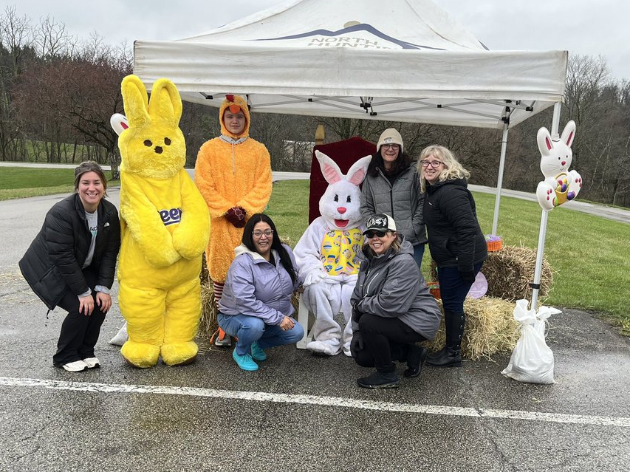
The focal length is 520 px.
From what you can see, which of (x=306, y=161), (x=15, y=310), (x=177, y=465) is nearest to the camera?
(x=177, y=465)

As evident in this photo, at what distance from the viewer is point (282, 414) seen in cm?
331

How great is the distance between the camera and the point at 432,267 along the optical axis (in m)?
5.48

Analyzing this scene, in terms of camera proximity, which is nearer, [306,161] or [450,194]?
[450,194]

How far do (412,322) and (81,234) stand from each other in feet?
7.80

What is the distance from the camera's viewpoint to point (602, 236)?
1448 cm

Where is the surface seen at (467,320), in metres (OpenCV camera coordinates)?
(1.35, 0.75, 4.55)

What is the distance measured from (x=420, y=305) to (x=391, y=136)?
1.54 metres

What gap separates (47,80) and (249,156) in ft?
81.1

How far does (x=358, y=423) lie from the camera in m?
3.21

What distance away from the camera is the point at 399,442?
2986mm

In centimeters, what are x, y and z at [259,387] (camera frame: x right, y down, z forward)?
(-39, 108, 371)

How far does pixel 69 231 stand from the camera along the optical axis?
3.61 metres

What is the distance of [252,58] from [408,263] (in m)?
1.97

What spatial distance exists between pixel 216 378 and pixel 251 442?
97cm

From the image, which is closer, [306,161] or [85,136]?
[85,136]

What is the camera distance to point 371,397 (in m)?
3.61

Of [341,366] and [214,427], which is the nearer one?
[214,427]

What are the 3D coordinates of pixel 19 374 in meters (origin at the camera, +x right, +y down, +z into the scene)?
(-2.10, 0.99, 3.79)

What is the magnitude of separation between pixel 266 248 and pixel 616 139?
47719mm

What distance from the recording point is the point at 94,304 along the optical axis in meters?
3.77

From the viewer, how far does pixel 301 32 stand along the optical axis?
4753 mm

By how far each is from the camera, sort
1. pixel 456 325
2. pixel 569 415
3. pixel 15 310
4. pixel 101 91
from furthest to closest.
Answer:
1. pixel 101 91
2. pixel 15 310
3. pixel 456 325
4. pixel 569 415
